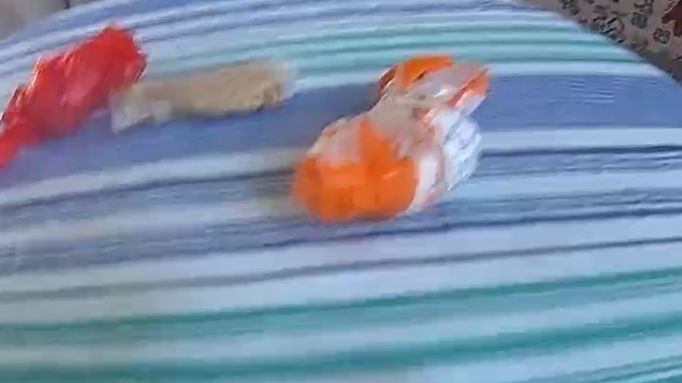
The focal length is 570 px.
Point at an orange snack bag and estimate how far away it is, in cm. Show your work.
Pixel: (393, 160)
Endpoints: (369, 110), (445, 191)
Span in pixels = √((445 - 369)² + (191 - 110)²) = 111 px
Physical span ≈ 3.8 cm
Depth = focal length × physical span / span in pixels = 570 × 3.8 / 111 = 19.5 cm
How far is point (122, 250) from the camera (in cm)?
20.3
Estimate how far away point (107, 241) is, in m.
0.208
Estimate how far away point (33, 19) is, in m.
1.115
